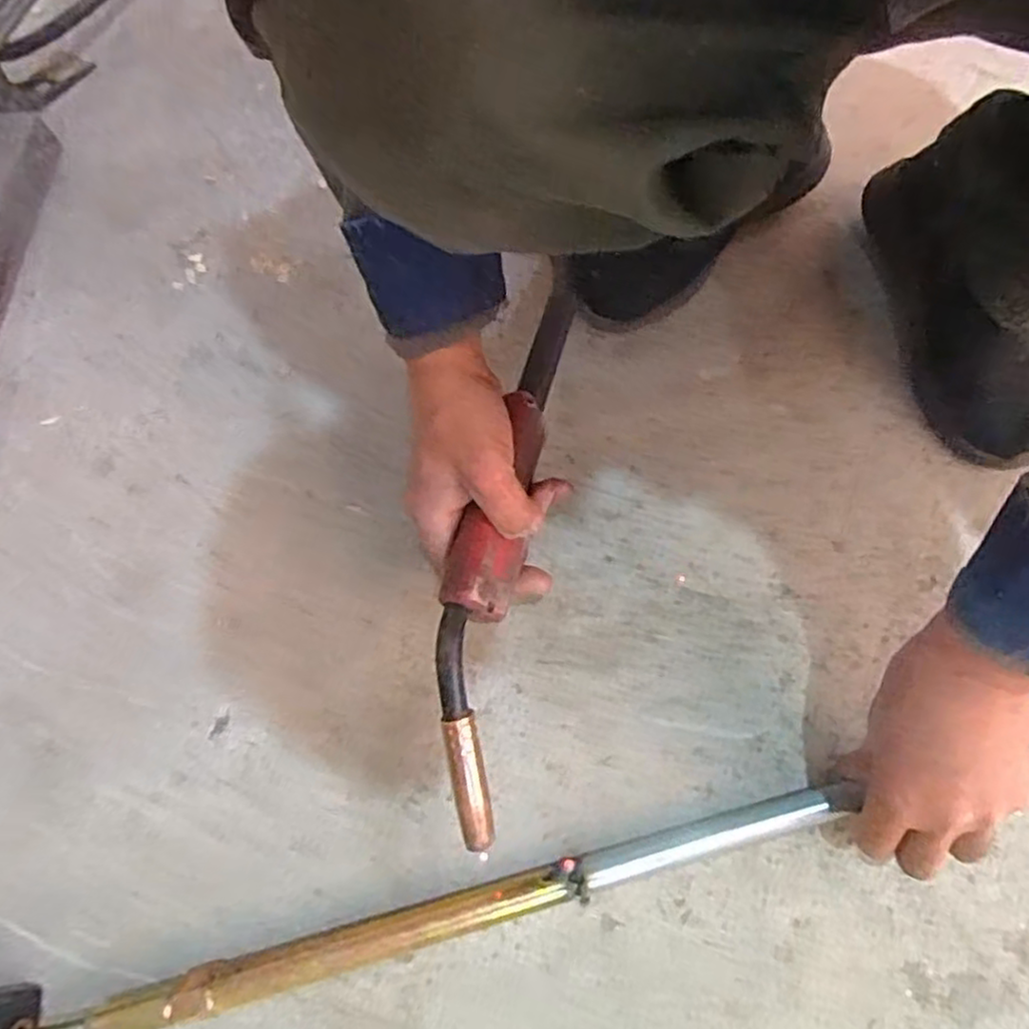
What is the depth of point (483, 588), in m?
0.417
